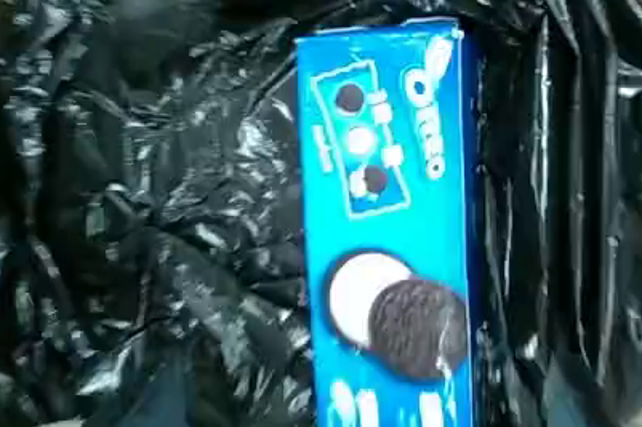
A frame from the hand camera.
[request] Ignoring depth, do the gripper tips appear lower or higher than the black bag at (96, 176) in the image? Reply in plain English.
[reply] In the image, the gripper tips appear lower than the black bag at (96, 176).
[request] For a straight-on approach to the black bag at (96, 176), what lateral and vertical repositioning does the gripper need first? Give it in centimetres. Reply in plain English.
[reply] 14.7 centimeters left and 2.3 centimeters up in the end effector's frame.
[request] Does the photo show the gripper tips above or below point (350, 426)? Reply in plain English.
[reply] In the photo, the gripper tips are above point (350, 426).
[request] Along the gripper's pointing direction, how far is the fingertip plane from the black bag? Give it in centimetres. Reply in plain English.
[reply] 15.5 centimeters more.
